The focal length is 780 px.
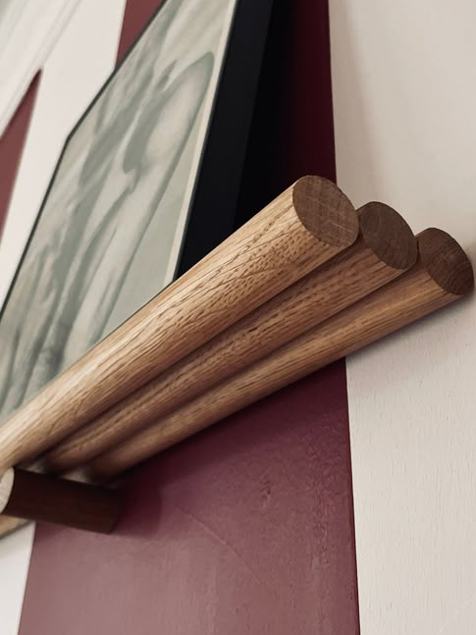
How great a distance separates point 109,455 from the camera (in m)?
0.62

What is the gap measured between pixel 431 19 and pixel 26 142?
3.75 feet

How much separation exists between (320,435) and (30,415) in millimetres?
229

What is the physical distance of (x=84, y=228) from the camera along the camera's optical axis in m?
0.81

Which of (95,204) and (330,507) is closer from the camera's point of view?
(330,507)

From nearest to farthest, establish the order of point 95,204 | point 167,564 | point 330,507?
point 330,507
point 167,564
point 95,204

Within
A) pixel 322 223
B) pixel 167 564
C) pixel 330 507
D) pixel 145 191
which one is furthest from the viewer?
pixel 145 191

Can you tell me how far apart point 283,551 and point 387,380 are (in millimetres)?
119

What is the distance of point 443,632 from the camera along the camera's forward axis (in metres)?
0.35

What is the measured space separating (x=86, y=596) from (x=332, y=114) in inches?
17.0

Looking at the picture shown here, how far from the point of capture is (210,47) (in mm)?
651

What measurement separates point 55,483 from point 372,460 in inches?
12.0

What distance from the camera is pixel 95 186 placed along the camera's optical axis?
836 mm

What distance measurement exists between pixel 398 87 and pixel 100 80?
2.30 feet

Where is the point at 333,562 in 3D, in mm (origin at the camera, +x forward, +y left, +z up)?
(422, -51, -130)

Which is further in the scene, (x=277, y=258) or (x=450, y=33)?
(x=450, y=33)

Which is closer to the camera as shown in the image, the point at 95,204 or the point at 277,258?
the point at 277,258

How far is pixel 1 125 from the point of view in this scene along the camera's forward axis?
175cm

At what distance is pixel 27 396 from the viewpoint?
76 cm

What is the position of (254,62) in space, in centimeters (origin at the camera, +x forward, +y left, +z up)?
(61, -1, 20)

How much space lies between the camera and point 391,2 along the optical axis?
0.53 meters

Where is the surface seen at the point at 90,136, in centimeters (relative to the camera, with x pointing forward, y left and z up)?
(94, 18, 22)

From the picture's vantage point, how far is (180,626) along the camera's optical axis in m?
0.52
